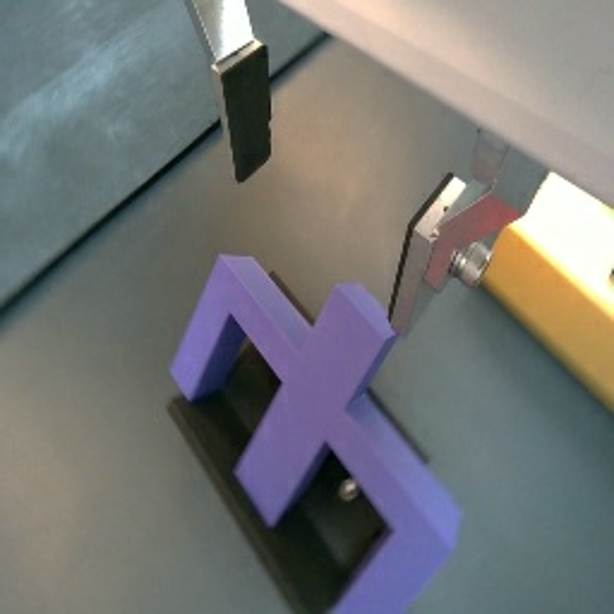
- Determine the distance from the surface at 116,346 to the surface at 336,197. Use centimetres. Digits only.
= 19.1
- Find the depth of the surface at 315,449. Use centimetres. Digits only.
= 18.3
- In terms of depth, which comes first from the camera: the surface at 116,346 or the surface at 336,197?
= surface at 116,346
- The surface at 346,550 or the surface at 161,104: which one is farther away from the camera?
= surface at 161,104
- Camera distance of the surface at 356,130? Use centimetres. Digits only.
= 33.7
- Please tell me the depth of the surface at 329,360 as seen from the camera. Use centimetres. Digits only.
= 17.7
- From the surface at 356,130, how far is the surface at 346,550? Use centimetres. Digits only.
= 25.7
